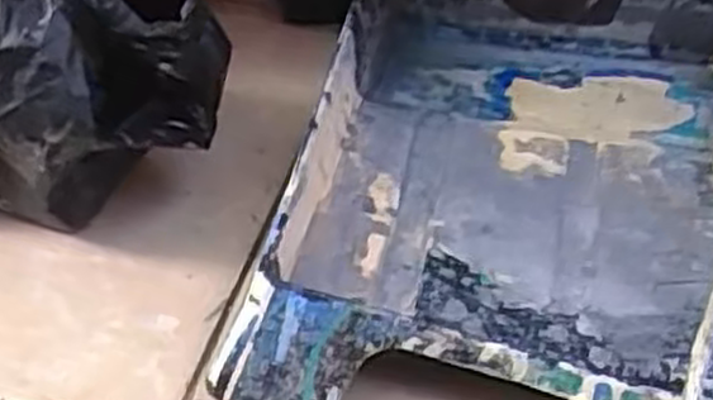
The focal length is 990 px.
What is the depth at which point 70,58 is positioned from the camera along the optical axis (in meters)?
0.459

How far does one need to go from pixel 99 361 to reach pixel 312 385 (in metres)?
0.117

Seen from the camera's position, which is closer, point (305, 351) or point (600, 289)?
point (305, 351)

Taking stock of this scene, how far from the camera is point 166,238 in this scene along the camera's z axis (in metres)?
0.556

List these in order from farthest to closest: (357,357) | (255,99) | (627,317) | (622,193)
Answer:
1. (255,99)
2. (622,193)
3. (627,317)
4. (357,357)

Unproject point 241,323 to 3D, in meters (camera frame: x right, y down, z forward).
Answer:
(-0.051, 0.055, 0.433)

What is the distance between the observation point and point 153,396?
18.20 inches

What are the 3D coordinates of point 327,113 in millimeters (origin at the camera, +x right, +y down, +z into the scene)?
(-16, -46, 532)

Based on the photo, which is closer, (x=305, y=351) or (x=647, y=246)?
(x=305, y=351)

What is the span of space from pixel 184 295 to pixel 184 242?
4.5 centimetres

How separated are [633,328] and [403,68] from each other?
268 mm

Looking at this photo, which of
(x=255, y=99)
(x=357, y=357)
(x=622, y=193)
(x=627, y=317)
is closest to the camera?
(x=357, y=357)

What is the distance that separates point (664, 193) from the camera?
56.1cm

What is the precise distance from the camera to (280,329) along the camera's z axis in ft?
1.405

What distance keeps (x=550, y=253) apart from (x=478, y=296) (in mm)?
55

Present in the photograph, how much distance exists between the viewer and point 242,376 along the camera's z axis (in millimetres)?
441

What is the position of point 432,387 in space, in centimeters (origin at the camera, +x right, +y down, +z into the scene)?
(3.6, 9.0, 47.2)

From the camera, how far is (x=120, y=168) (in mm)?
561

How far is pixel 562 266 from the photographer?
1.668 ft

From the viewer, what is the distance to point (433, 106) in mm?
634

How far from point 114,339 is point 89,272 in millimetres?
54

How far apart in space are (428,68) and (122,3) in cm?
25.1
